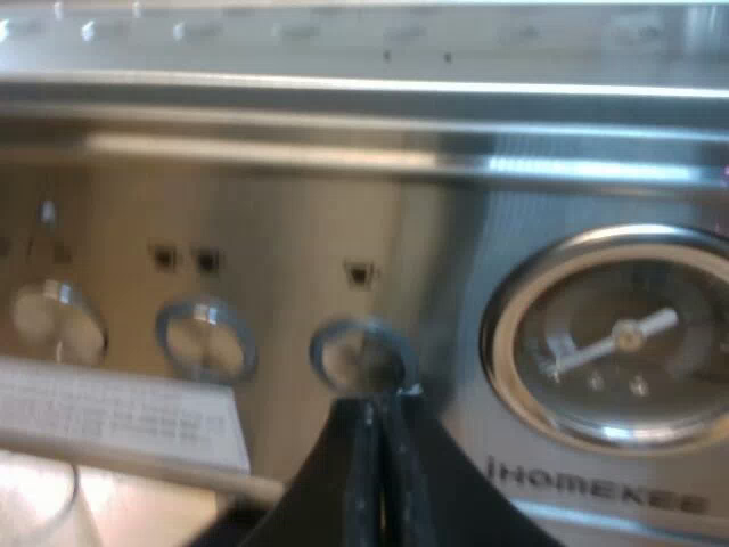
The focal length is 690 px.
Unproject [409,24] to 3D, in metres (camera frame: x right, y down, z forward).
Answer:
(0.006, -0.044, 0.117)

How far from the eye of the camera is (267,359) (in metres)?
0.133

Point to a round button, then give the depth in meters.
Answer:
(359, 352), 0.127 meters

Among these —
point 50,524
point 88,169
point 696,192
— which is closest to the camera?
point 696,192

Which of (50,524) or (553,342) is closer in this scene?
(553,342)

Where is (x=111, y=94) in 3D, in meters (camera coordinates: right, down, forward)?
(-0.041, -0.030, 0.109)

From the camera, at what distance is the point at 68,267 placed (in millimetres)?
130

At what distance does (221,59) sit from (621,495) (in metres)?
0.106

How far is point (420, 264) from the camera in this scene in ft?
0.373

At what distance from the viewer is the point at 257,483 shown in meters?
0.156

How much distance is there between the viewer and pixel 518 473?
0.136 metres

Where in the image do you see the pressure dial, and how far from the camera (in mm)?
(615, 341), 116 mm

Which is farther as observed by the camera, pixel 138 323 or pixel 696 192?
pixel 138 323

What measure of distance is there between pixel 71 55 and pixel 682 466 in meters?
0.128

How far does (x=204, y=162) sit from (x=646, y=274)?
71mm

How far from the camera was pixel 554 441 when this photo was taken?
12.9cm

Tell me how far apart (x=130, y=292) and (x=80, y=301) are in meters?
0.012

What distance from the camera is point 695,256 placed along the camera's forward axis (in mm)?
102

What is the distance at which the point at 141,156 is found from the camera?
11.4cm
